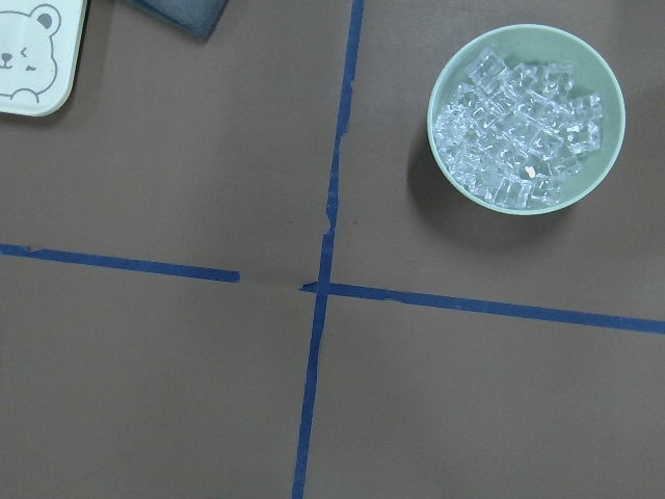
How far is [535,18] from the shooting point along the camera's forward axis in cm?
39.5

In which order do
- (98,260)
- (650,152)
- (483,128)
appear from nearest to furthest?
(483,128)
(650,152)
(98,260)

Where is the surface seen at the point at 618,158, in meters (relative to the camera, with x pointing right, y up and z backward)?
(0.229, 0.072, -0.386)

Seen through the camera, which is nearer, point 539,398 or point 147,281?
point 539,398

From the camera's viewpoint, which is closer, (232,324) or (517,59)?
(517,59)

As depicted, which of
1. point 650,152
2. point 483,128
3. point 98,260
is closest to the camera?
point 483,128

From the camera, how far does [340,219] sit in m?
0.404

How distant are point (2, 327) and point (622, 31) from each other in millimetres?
589

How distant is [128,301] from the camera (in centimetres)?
41.9

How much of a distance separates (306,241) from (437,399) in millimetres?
169

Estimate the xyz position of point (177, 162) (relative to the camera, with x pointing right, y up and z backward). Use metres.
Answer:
(-0.137, 0.074, -0.419)

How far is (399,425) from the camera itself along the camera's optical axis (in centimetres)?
39.5

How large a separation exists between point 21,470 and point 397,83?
1.547ft

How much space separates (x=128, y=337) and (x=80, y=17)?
287mm

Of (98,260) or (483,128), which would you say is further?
(98,260)

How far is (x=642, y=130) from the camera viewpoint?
38.5 centimetres

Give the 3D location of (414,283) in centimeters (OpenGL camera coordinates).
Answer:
(6.6, -2.9, -39.7)

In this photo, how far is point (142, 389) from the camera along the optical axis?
416 mm

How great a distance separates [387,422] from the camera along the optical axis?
1.298 feet

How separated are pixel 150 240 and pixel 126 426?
16.3cm

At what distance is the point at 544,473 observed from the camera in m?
0.383

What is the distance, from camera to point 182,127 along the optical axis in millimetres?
419

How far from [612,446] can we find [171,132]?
44.7 cm
